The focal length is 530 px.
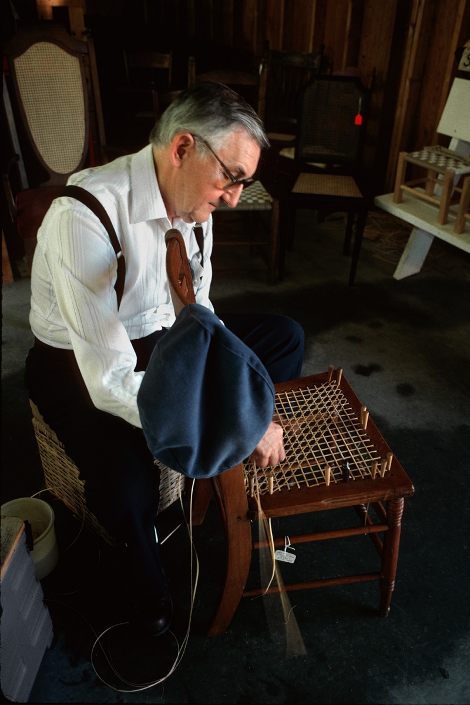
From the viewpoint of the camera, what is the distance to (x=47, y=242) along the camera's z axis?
1.33 meters

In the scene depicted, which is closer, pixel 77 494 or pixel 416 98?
pixel 77 494

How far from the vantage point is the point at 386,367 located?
8.73 feet

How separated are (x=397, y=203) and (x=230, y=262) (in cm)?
115

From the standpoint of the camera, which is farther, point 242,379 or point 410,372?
point 410,372

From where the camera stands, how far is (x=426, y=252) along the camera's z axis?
351 centimetres

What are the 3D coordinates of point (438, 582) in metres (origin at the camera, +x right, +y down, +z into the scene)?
(0.64, 0.72, 1.66)

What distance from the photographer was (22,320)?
9.56 feet

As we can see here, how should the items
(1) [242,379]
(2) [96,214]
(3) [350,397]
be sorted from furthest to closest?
1. (3) [350,397]
2. (2) [96,214]
3. (1) [242,379]

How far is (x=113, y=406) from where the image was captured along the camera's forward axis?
1292mm

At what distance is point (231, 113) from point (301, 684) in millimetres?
1459

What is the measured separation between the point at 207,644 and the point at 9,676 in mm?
535

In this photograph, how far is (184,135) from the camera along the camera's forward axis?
1.28 meters

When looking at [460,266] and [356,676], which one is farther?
[460,266]

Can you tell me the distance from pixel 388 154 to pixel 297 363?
10.6ft

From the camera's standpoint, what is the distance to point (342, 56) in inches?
176

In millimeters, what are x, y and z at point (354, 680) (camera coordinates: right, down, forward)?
(318, 870, 1413)

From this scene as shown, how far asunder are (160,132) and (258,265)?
2290 millimetres

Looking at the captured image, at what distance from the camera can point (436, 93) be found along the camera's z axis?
3.92 m

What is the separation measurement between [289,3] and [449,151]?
2.82m

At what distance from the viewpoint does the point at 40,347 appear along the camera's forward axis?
1.54 meters

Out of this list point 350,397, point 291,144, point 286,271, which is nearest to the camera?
point 350,397

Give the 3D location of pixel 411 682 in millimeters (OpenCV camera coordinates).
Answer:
(467, 874, 1407)
